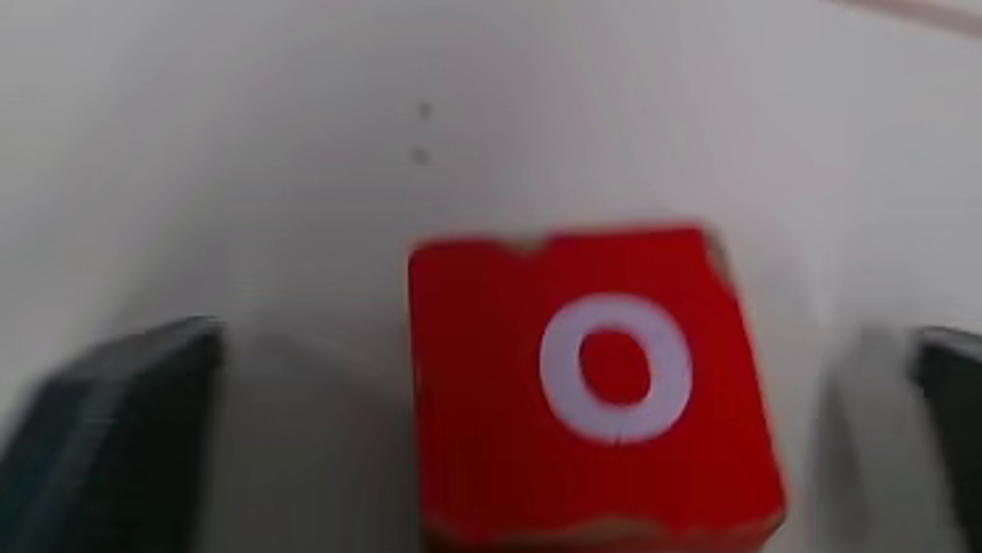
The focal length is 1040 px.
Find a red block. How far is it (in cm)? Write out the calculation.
Pixel: (593, 425)
Opposite edges: (416, 408), (757, 386)
Size in the image = sqrt((757 - 416)**2 + (408 - 386)**2) = 342 px
Real size ~ 3.0 cm
Distance from the camera = focal length * real size / size in the image = 1040 * 3.0 / 342 = 9.1 cm
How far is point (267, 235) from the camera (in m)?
0.115
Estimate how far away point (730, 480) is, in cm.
8.7
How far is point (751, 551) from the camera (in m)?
0.094
